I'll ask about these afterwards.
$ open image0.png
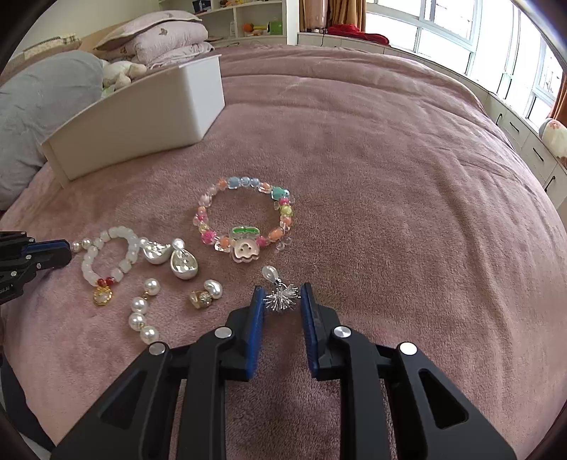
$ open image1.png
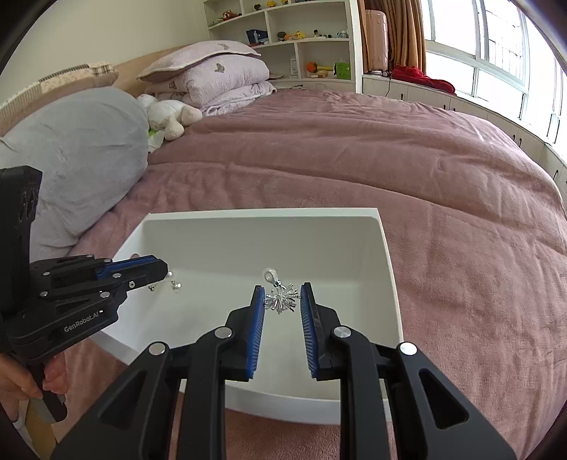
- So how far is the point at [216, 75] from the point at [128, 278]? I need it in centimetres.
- 102 centimeters
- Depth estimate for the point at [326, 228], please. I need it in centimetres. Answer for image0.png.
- 15 centimeters
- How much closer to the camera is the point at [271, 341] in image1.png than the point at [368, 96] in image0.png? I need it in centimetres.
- 11 centimeters
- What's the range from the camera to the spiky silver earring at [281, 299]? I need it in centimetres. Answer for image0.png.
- 12 centimeters
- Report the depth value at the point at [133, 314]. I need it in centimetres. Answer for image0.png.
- 10 centimeters
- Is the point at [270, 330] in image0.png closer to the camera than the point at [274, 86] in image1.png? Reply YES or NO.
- YES
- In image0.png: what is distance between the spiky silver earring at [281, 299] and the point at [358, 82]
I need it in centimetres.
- 50 centimeters
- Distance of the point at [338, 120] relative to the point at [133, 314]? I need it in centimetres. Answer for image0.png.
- 30 centimeters
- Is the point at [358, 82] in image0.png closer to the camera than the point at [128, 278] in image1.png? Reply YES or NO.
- NO
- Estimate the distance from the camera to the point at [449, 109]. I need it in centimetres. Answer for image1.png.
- 107 centimeters
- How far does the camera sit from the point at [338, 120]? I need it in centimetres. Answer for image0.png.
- 25 centimeters
